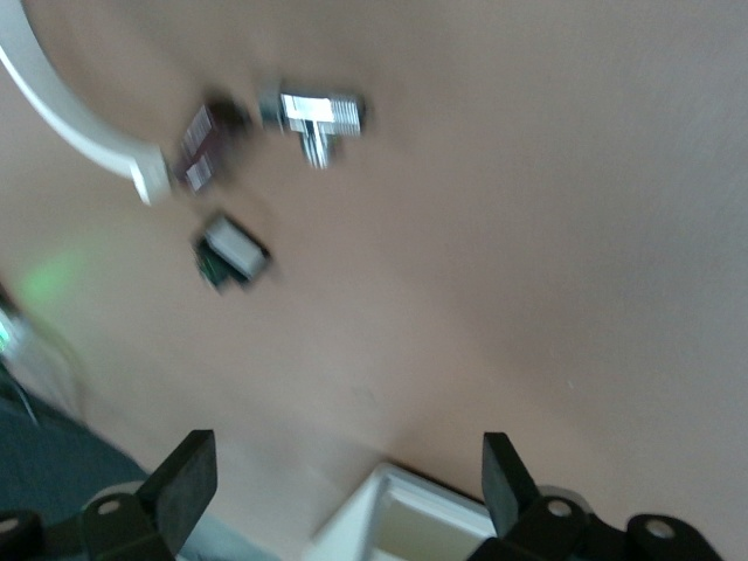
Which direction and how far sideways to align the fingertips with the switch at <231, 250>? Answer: 9.5 cm left
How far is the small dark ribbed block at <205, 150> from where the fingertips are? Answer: approximately 20.3 cm
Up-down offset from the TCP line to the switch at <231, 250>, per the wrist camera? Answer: 7.3 cm up
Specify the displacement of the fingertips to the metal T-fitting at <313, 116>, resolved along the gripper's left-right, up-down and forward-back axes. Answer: 2.5 cm left, 14.7 cm up, 9.7 cm forward
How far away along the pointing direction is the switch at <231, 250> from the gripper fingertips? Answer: approximately 16.9 cm
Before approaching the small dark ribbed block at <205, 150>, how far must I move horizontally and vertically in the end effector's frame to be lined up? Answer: 9.4 cm left, 13.4 cm up
